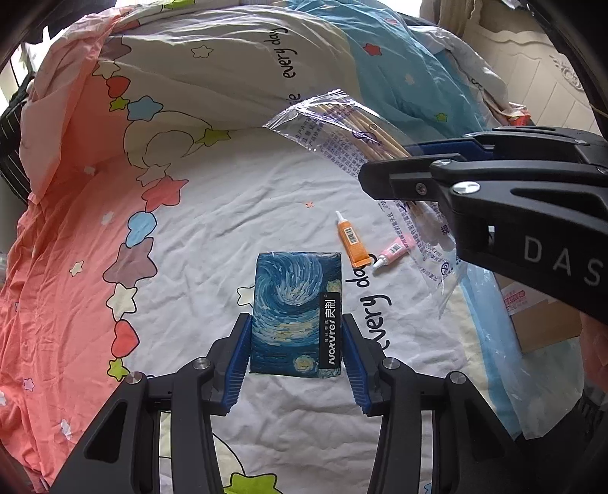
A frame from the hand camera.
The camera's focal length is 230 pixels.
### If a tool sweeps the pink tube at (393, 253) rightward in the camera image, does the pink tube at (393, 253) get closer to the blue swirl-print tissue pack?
no

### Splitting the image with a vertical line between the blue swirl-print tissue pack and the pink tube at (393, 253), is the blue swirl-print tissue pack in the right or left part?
left

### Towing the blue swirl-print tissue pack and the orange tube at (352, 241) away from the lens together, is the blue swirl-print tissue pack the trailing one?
yes

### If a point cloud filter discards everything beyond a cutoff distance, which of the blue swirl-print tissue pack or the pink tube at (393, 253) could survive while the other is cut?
the blue swirl-print tissue pack

